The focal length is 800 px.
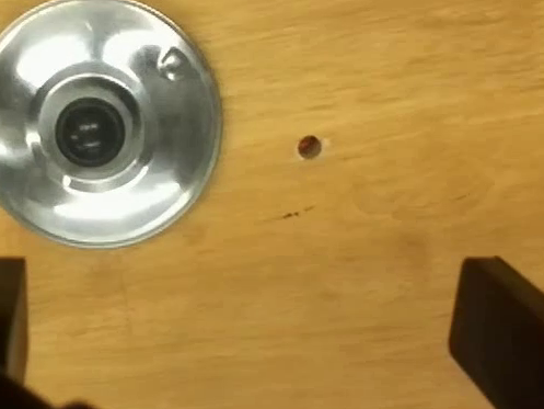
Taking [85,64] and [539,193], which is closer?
[85,64]

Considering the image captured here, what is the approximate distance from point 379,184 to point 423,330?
61mm

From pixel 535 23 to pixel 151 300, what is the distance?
0.17 metres

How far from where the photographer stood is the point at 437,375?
335 millimetres

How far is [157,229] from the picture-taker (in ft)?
0.97

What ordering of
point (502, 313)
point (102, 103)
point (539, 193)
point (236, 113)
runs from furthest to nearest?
point (539, 193)
point (236, 113)
point (102, 103)
point (502, 313)

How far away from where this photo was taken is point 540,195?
32.0 centimetres

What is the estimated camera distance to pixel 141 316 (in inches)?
12.39

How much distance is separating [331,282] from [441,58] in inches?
3.58

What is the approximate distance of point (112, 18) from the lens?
277 mm

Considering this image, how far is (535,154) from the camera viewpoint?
316 millimetres

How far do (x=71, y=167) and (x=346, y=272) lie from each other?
113mm

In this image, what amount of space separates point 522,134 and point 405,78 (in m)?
0.05

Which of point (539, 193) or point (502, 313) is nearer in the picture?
point (502, 313)

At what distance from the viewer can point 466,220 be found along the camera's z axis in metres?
0.32

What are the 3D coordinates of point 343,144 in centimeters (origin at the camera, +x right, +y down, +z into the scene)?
(2.5, -2.2, 30.7)

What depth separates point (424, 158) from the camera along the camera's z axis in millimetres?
312

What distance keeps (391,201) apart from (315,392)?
0.269ft

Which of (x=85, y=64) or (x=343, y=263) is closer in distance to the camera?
(x=85, y=64)

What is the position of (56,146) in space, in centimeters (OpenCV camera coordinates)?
(-7.7, -2.1, 27.9)

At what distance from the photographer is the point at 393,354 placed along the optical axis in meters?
0.33

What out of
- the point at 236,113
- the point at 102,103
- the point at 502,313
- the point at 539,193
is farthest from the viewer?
the point at 539,193

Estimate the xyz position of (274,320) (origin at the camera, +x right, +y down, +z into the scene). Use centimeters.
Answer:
(0.0, 4.5, 32.1)
